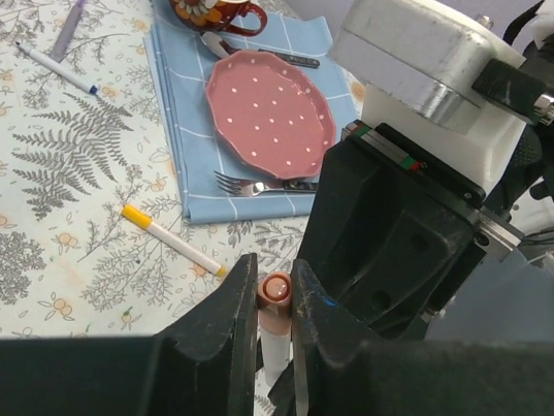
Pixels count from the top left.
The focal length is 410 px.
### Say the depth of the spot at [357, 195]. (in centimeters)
15.7 cm

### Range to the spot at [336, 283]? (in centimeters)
19.0 cm

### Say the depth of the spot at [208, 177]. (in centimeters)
47.1 cm

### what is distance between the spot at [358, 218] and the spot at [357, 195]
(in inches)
0.5 in

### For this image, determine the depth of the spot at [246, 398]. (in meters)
0.091 m

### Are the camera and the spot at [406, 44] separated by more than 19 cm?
no

